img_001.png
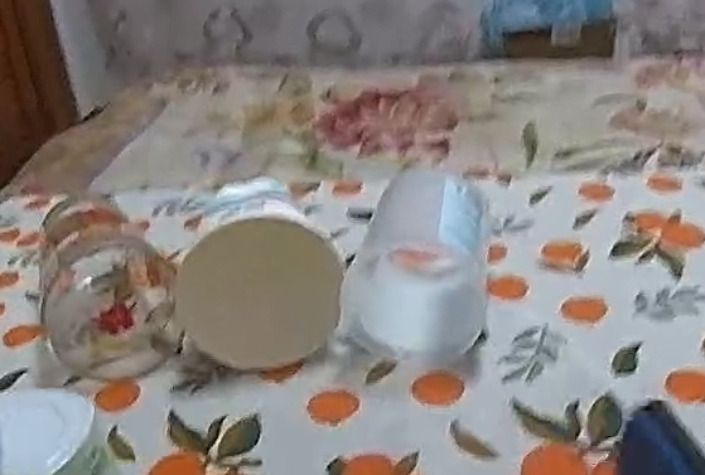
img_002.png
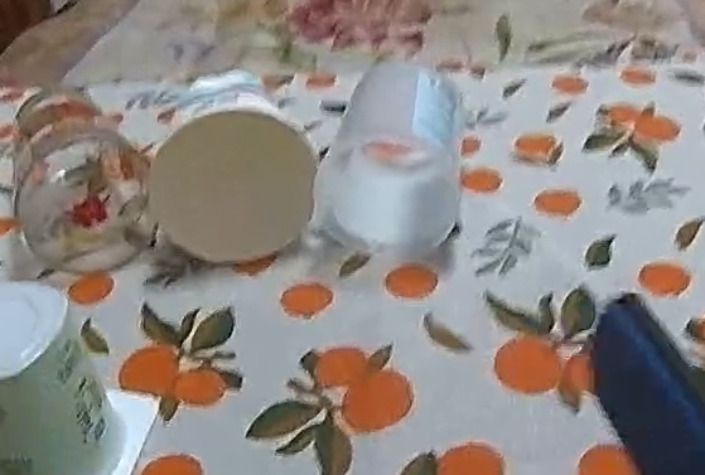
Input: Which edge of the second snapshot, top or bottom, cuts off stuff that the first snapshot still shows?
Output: Top
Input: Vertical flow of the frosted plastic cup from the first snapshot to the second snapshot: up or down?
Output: Up
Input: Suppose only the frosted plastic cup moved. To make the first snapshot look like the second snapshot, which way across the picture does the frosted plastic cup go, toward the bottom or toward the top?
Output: Toward the top
